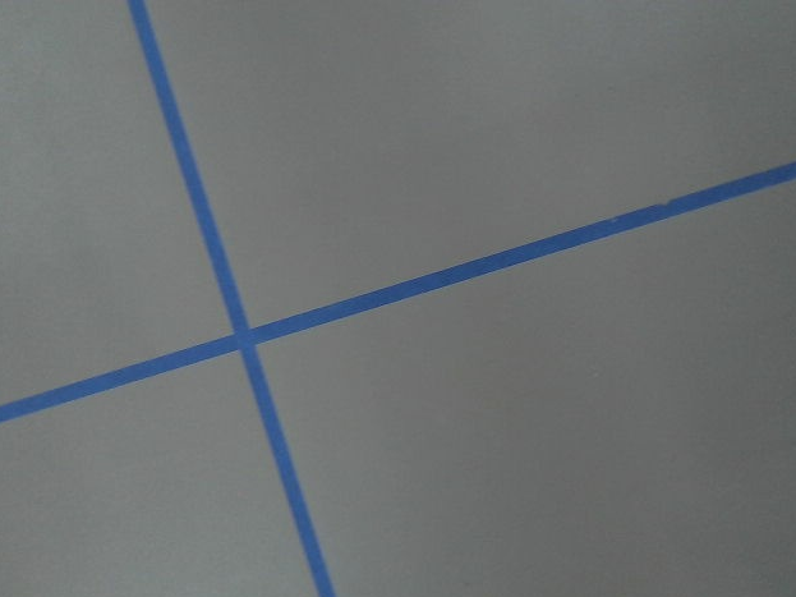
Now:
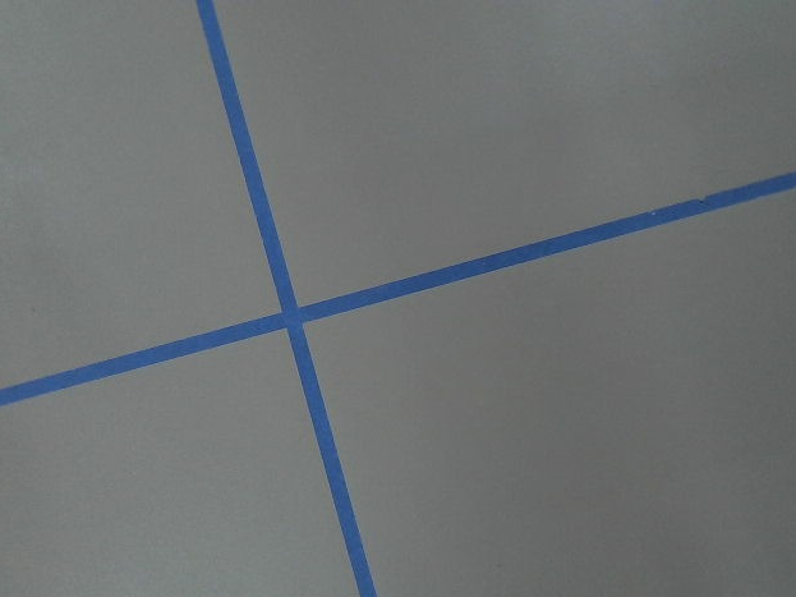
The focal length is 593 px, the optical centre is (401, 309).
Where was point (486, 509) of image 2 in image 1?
[448, 527]
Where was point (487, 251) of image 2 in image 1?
[442, 265]
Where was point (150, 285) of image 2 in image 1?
[100, 311]
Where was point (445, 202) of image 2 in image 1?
[397, 216]
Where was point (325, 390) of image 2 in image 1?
[281, 412]
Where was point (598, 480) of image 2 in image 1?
[562, 495]
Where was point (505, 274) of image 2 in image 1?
[461, 288]
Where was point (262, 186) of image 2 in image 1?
[209, 206]
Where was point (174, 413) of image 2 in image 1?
[130, 439]
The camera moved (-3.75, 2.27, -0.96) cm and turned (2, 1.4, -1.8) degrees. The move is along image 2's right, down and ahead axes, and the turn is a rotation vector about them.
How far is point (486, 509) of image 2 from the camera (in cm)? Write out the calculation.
Match in image 1: (448, 527)
Lens distortion: small
With the camera's turn undone = (448, 527) rotated by (-2, -1.4, 1.8) degrees = (427, 552)
Shift in x = 427 - 486 = -59 px
Pixels from centre = 427 - 401 = 26 px
Depth = (focal length * move right - pixels from centre * move ahead) / shift = (593 * (-3.75) - 26 * (-0.96)) / (-59) = (-2223.75 - (-24.96)) / (-59) = -2198.79 / (-59) = 37.3 cm
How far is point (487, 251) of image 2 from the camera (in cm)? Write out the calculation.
Match in image 1: (442, 265)
Lens distortion: small
With the camera's turn undone = (442, 265) rotated by (-2, -1.4, 1.8) degrees = (428, 287)
Shift in x = 428 - 487 = -59 px
Pixels from centre = 428 - 401 = 27 px
Depth = (focal length * move right - pixels from centre * move ahead) / shift = (593 * (-3.75) - 27 * (-0.96)) / (-59) = (-2223.75 - (-25.92)) / (-59) = -2197.83 / (-59) = 37.3 cm
